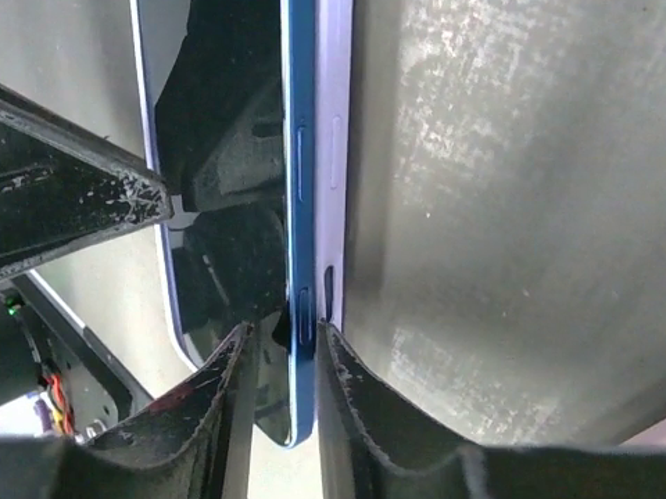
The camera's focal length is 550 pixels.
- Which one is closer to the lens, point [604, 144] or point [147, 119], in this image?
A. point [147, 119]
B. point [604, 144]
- B
